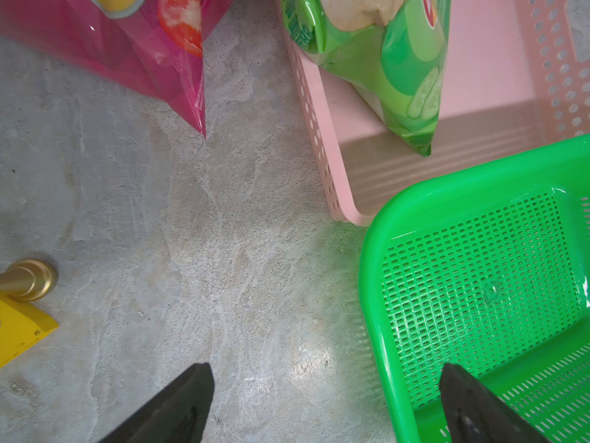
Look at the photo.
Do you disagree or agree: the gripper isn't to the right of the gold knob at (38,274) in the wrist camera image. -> disagree
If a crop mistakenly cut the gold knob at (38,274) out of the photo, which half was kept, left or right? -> right
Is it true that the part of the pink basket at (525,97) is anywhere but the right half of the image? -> no
